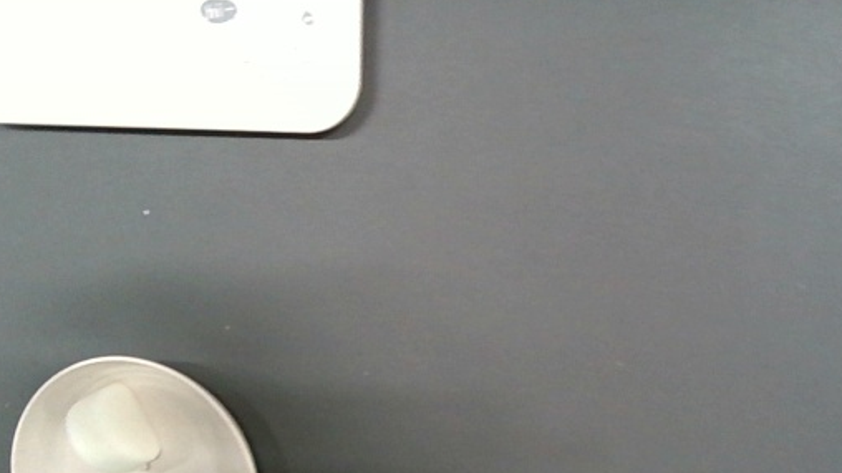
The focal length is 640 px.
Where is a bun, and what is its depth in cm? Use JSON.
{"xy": [111, 429], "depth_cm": 48.4}
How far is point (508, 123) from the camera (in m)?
0.419
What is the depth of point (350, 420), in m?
0.466
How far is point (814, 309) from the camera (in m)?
0.411
